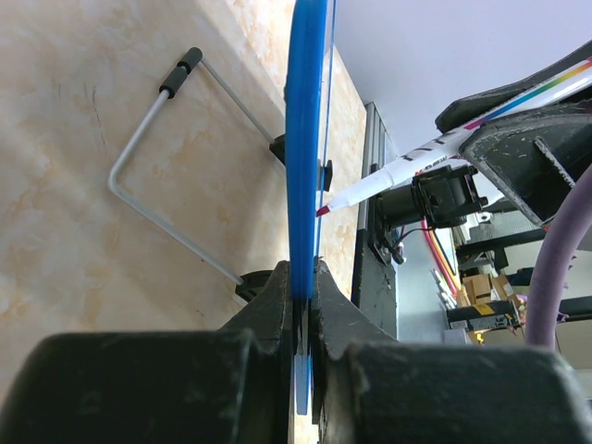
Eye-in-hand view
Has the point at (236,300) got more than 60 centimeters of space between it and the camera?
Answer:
No
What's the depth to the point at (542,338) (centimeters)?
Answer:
9.4 centimeters
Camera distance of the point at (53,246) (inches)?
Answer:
6.1 inches
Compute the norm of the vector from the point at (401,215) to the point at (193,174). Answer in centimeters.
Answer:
39.0 centimeters
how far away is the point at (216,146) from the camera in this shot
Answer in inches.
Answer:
10.8 inches
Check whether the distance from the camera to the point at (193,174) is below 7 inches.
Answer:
No
